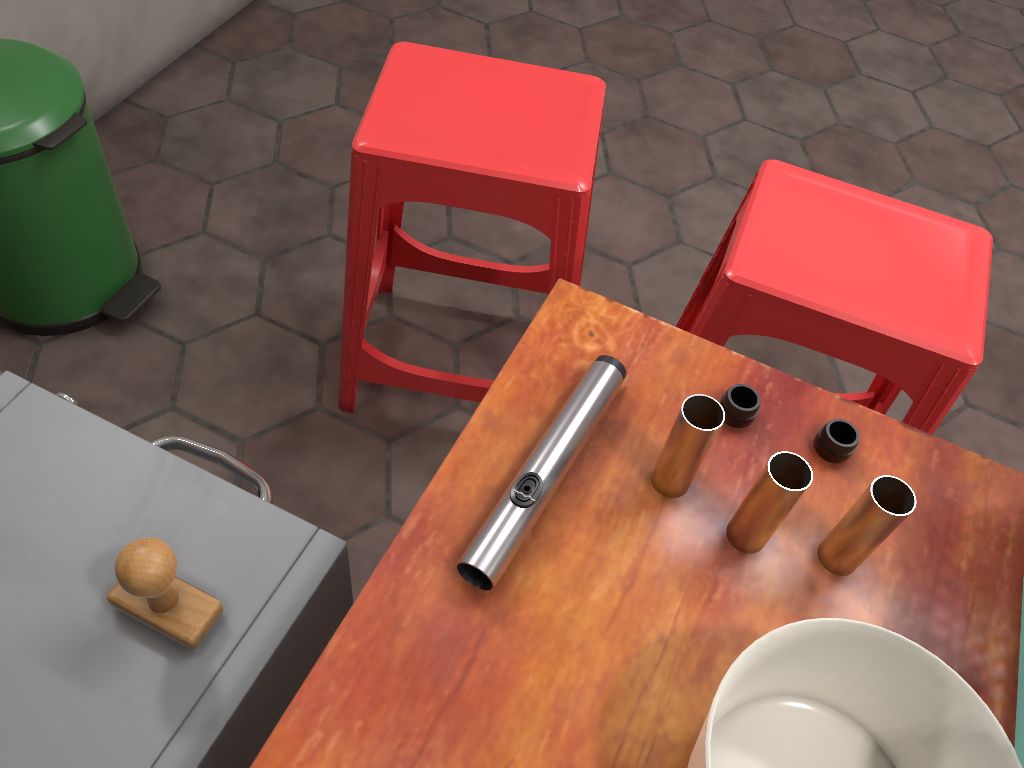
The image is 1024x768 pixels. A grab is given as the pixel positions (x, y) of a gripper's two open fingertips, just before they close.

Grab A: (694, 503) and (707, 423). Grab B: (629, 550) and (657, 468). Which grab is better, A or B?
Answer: A

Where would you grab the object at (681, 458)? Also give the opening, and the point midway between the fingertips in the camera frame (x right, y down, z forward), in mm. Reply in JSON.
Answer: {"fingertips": [[631, 437], [733, 476]], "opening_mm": 57, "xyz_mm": [91, 39, 476]}

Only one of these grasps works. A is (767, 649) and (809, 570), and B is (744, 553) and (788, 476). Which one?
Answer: B

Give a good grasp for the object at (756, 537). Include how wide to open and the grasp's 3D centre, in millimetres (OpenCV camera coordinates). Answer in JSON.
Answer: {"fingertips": [[737, 478], [780, 541]], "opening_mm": 40, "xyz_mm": [128, 65, 462]}

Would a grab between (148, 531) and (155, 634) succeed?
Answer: Yes

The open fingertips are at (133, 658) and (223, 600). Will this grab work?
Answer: No

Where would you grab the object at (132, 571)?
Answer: [[106, 605], [198, 556]]

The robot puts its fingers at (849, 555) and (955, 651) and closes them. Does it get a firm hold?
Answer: No

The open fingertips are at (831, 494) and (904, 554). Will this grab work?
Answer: Yes

